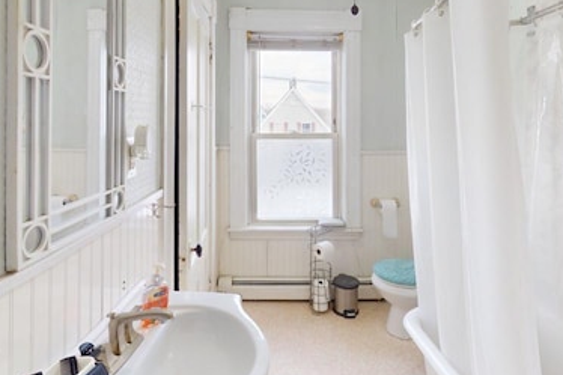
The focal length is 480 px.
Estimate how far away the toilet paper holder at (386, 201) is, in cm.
362.9
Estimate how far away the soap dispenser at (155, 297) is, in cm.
131.7
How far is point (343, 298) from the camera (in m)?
3.385
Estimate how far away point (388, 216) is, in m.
3.518
